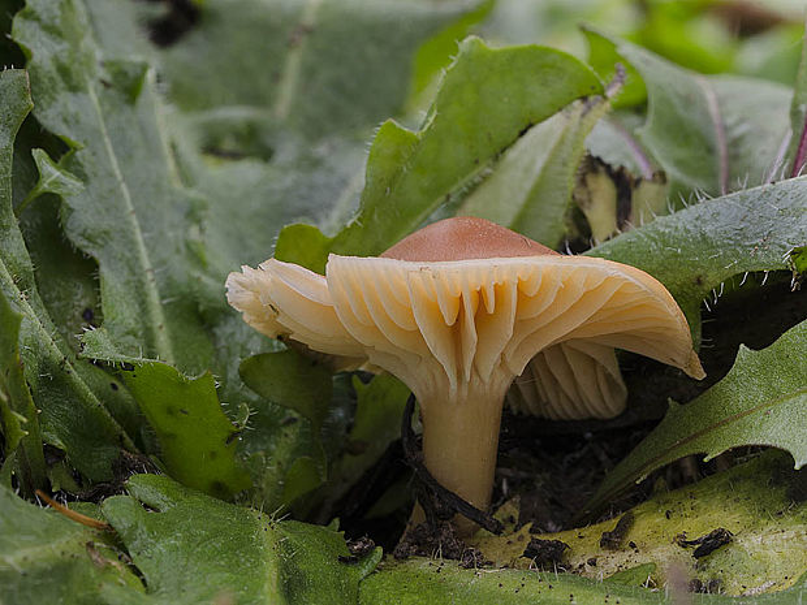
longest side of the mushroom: 0.045 m
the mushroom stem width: 0.008 m
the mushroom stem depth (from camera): 0.130 m
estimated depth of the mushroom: 0.119 m
